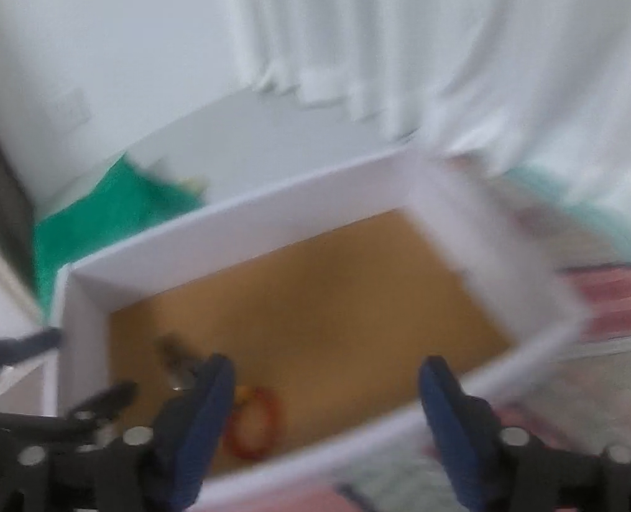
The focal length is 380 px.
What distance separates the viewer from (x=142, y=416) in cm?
36.2

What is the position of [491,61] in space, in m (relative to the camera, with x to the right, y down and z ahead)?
(0.256, -0.287, 0.465)

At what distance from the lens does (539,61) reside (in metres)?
0.39

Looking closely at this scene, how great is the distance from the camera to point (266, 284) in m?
0.47

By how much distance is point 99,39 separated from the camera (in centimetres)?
67.4

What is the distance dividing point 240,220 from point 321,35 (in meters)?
0.50

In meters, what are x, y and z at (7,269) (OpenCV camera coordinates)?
(-0.663, 0.029, 0.623)

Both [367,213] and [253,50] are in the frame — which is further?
[253,50]

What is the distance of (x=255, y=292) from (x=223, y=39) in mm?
756

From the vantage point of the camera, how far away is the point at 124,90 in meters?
0.79

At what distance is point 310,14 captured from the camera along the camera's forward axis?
2.204ft

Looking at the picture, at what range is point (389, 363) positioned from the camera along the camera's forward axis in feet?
1.23

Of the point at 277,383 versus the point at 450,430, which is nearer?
the point at 450,430

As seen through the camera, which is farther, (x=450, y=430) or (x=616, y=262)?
(x=616, y=262)

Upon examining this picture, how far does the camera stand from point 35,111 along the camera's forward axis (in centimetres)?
66.2

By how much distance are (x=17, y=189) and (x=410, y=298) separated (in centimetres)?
89.1

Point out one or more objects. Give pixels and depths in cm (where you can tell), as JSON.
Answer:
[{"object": "bracelet", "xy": [258, 420]}, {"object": "box", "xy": [233, 215], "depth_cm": 44.1}]

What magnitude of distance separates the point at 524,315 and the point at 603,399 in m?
0.14
